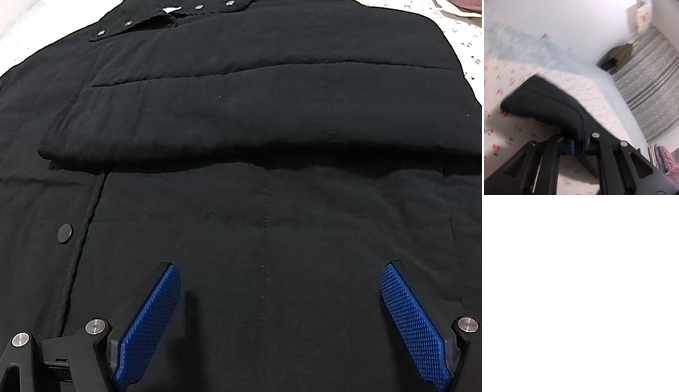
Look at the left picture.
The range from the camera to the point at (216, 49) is 9.0 inches.
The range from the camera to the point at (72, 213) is 6.9 inches.
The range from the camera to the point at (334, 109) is 6.6 inches.
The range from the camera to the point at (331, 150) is 6.6 inches.
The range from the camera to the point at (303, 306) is 4.9 inches.
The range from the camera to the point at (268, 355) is 4.6 inches.
